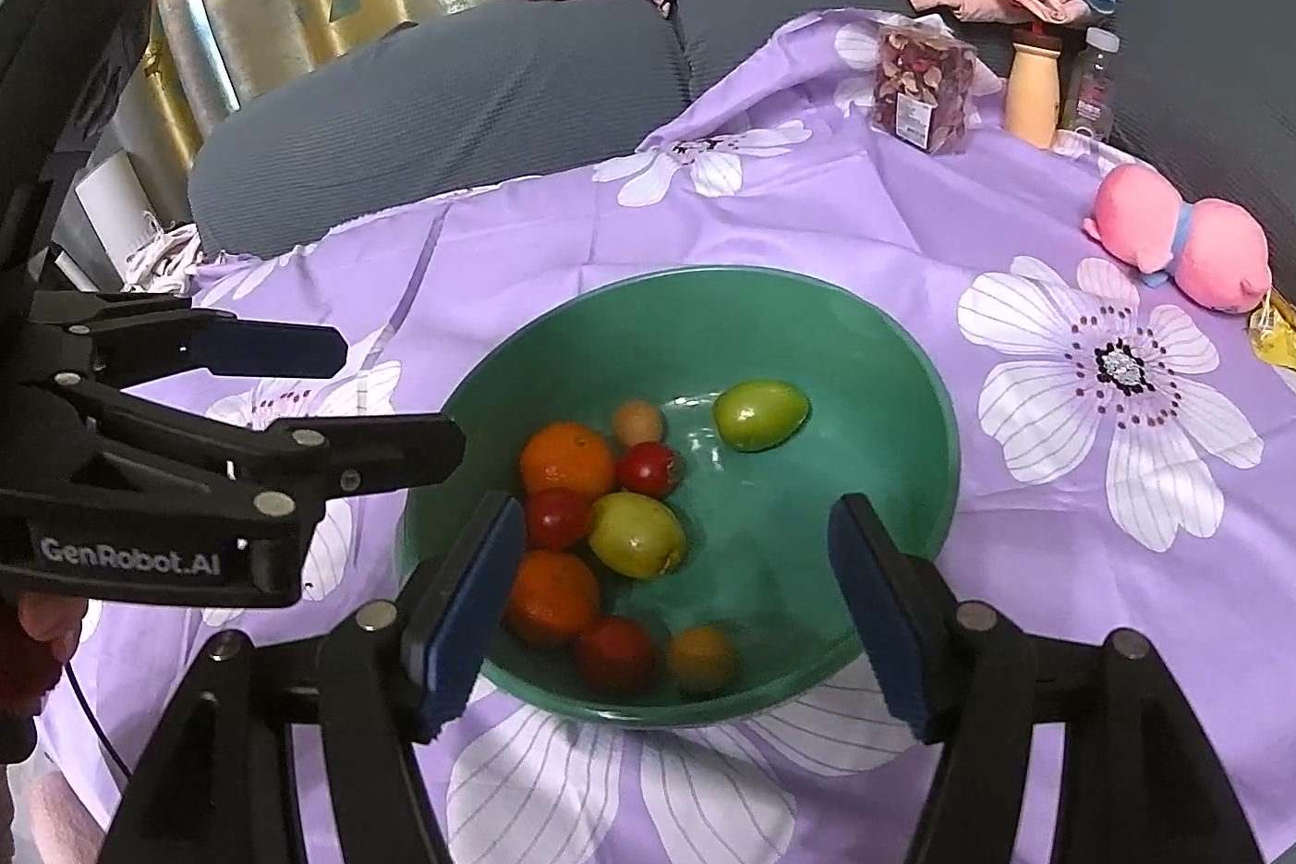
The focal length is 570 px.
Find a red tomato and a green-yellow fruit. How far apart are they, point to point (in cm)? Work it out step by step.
Red tomato: at (559, 515), depth ≈ 21.4 cm
Green-yellow fruit: at (759, 415), depth ≈ 26.1 cm
Gap in the image plane ≈ 9.1 cm
Depth gap = 26.1 - 21.4 = 4.7 cm
Total distance = sqrt(gap in the image plane^2 + depth gap^2) = sqrt(9.1^2 + 4.7^2) = 10.2 cm
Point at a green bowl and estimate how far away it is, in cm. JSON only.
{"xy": [672, 340], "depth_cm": 28.2}
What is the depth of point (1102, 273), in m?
0.35
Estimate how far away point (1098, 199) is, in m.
0.36
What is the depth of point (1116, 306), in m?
0.31
